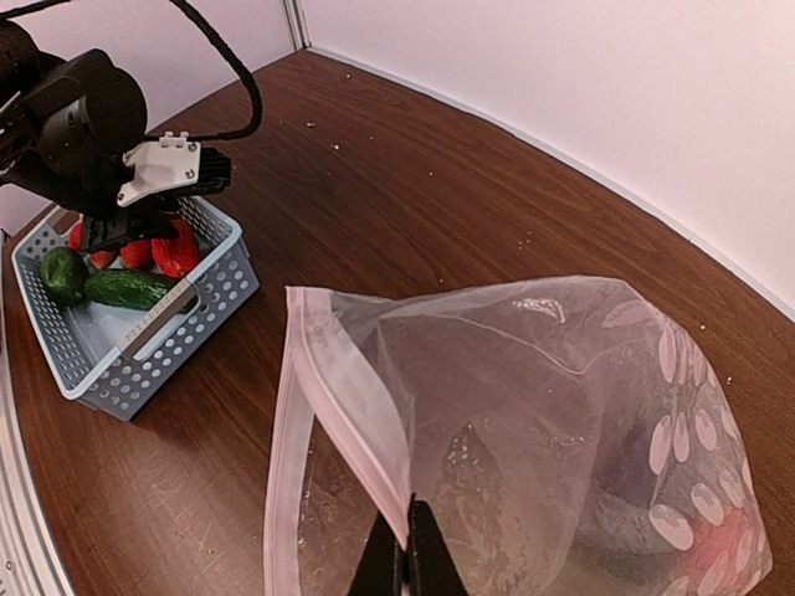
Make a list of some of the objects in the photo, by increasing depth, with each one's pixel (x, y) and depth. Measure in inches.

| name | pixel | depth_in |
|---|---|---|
| gray plastic basket | [111, 360] | 10.5 |
| green cucumber | [137, 289] | 14.1 |
| green cucumber | [63, 272] | 14.6 |

